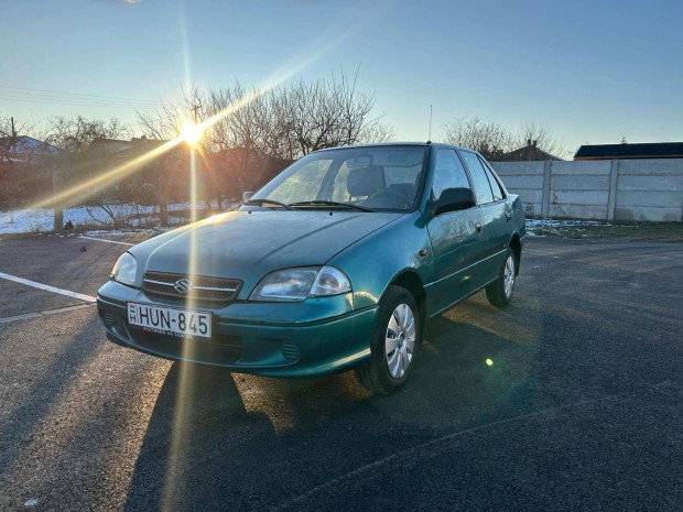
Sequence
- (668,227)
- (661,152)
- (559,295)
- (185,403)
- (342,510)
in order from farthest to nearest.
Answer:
(661,152), (668,227), (559,295), (185,403), (342,510)

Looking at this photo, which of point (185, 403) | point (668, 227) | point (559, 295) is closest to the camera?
point (185, 403)

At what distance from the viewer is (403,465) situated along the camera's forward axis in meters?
2.25

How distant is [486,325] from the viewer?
14.9 ft

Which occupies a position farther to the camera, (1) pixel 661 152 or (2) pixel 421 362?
(1) pixel 661 152

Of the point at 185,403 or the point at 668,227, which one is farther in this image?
the point at 668,227

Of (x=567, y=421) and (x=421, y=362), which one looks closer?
(x=567, y=421)

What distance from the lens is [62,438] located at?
2506 mm

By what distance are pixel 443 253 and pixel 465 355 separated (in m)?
0.85

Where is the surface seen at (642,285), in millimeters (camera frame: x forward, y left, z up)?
(6465, -4007, -396)

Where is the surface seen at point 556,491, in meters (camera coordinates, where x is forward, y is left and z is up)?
(2.06, -0.91, -1.00)

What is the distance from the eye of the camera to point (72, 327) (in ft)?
14.6

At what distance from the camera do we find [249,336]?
243 centimetres

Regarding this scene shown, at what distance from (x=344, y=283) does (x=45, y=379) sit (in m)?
2.23

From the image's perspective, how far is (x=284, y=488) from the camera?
6.83ft

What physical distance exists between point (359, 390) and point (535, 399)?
3.53ft

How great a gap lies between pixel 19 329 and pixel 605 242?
1190 cm

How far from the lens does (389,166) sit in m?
3.81

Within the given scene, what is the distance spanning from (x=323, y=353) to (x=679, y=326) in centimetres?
386

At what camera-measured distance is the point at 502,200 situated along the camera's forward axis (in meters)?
5.07

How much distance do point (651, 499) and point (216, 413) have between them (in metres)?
2.14

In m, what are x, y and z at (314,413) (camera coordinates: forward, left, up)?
(2.78, 0.15, -0.90)

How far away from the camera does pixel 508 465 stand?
7.39 feet
